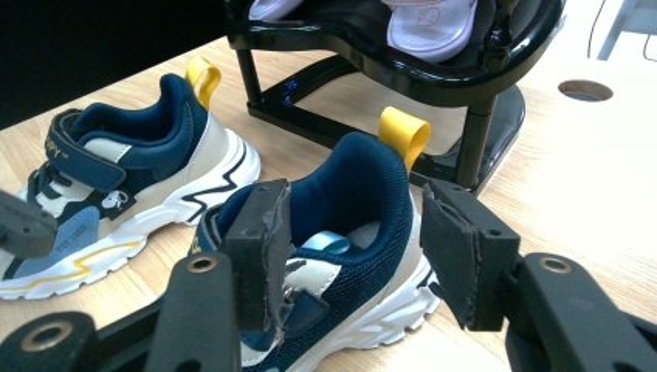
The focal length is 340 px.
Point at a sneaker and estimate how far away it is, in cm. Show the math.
Pixel: (149, 165)
Endpoints: (63, 113), (142, 247)
Size in pixels = √((142 − 63)² + (247 − 113)²) = 156 px
True size ≈ 10.9 cm
Distance from the camera = focal length × true size / size in pixels = 340 × 10.9 / 156 = 23.8 cm
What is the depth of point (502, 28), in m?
0.181
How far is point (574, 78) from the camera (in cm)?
37.9
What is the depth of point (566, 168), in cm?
27.8
